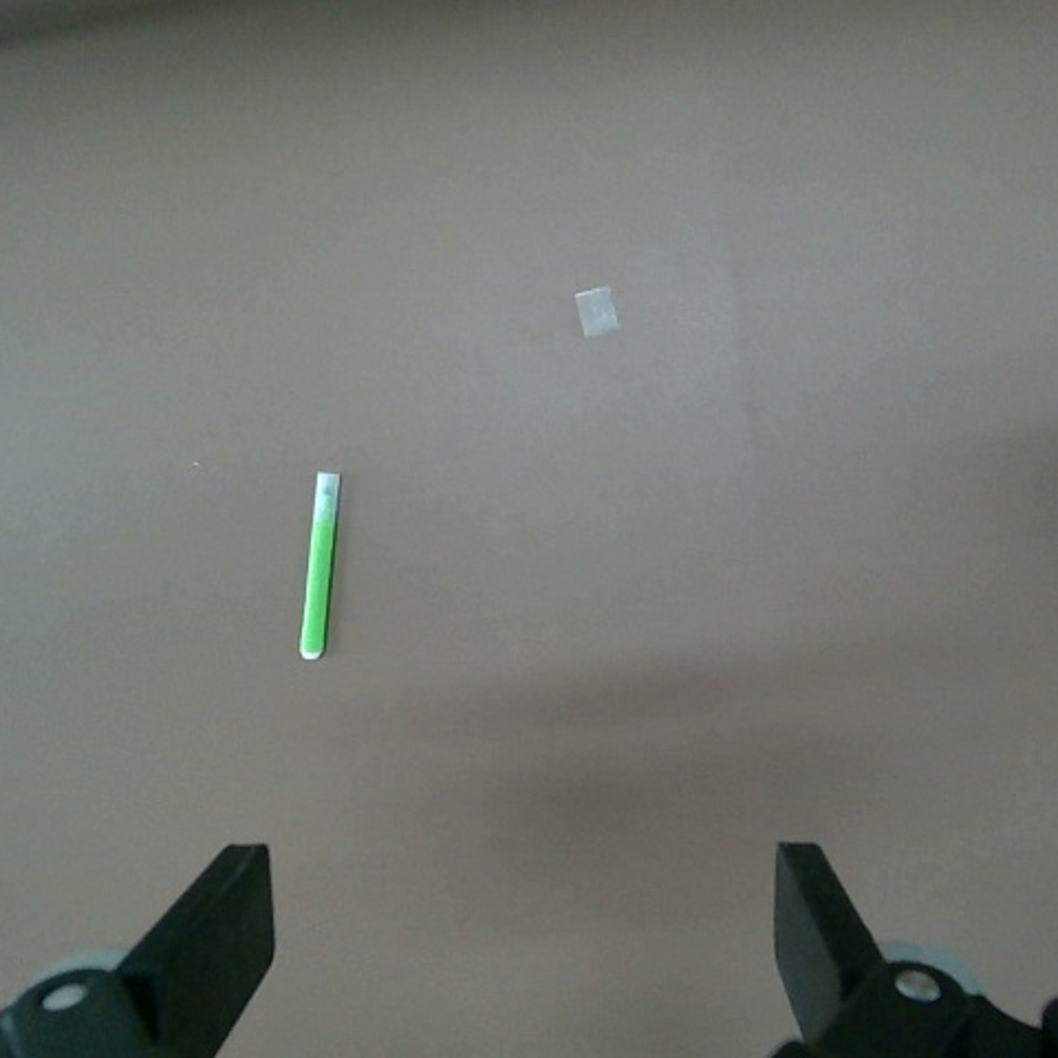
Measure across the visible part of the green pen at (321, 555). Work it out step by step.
True size ≈ 13.2 cm
Endpoints: (311, 658), (330, 472)
Size in pixels = √((330 − 311)² + (658 − 472)²) = 187 px
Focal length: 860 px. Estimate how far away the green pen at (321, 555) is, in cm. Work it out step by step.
Depth = focal length × true size / size in pixels = 860 × 13.2 / 187 = 60.7 cm
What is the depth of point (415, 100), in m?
0.58
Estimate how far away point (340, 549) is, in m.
0.60
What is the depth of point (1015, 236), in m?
0.55
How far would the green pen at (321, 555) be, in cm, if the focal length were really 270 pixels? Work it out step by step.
Depth = focal length × true size / size in pixels = 270 × 13.2 / 187 = 19.1 cm
